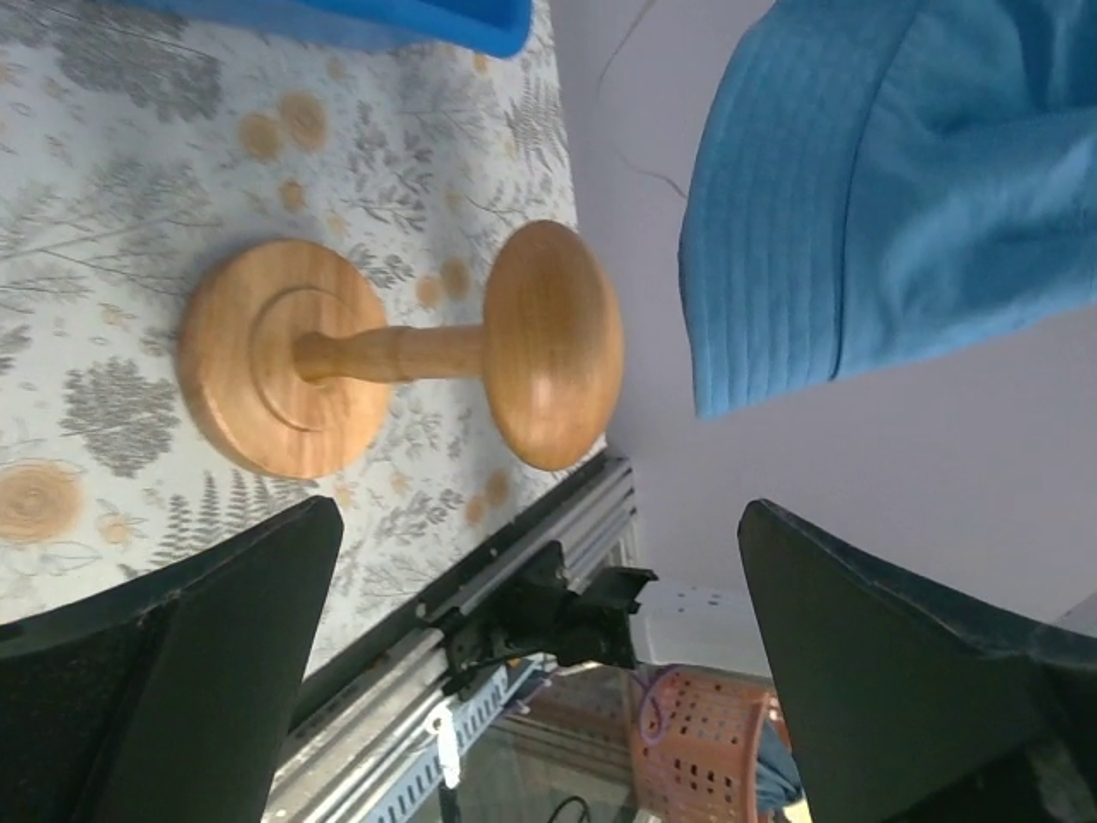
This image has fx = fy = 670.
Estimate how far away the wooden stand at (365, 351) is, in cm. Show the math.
Actual size ≈ 24.9 cm
Opposite edges: (178, 358), (622, 342)
Size in pixels = √((622 - 178)² + (358 - 342)²) = 444 px
Distance from the camera = focal length · actual size / size in pixels = 670 · 24.9 / 444 = 37.6 cm
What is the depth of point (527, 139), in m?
0.69
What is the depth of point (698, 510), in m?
0.90
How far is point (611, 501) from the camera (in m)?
0.87
